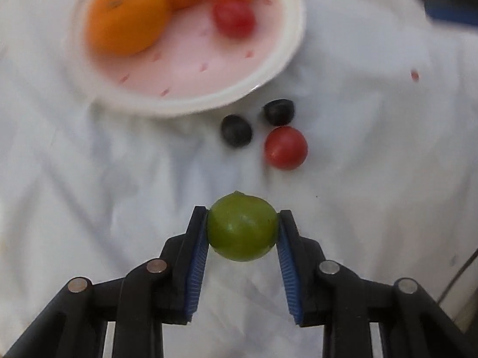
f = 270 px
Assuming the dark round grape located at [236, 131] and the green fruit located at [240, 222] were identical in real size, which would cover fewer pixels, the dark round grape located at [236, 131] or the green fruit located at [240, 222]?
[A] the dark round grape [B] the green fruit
A
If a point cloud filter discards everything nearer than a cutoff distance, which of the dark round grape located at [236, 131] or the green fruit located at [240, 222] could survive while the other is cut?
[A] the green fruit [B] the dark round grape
B
